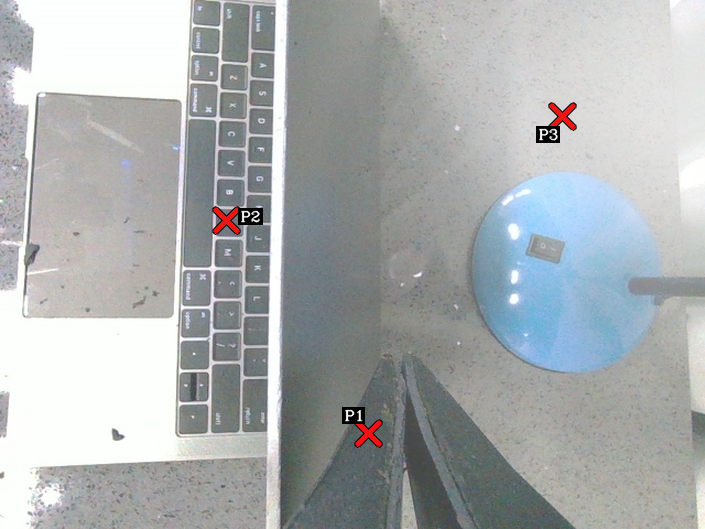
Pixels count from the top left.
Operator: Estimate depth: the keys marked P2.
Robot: roughly 0.276 m
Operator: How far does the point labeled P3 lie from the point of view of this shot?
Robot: roughly 0.326 m
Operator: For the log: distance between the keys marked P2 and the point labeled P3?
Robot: roughly 0.256 m
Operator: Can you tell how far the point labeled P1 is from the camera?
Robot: roughly 0.072 m
